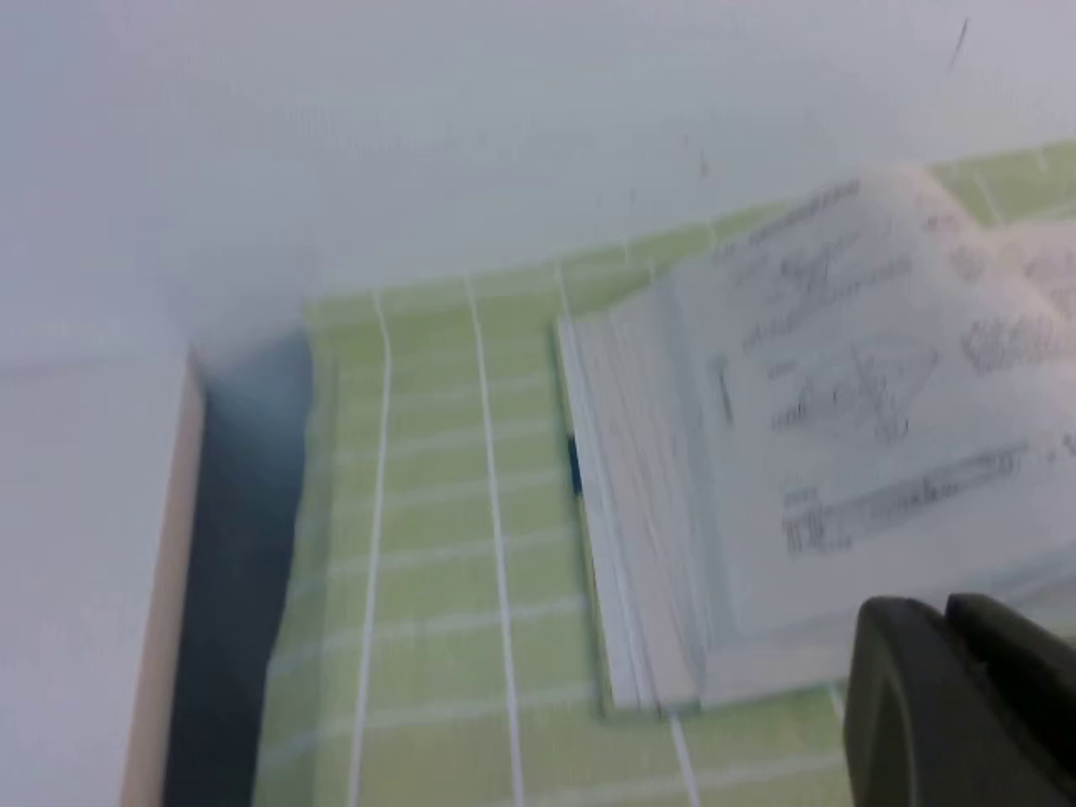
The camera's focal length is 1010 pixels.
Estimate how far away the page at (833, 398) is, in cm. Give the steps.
Real size ≈ 13.3 cm
Opposite edges: (705, 428), (1054, 349)
Apparent size = sqrt((1054 - 705)^2 + (428 - 349)^2) = 358 px
Depth = focal length * real size / apparent size = 1010 * 13.3 / 358 = 37.5 cm
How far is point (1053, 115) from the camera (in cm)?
62.8
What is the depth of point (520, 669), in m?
0.35
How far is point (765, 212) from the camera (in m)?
0.62
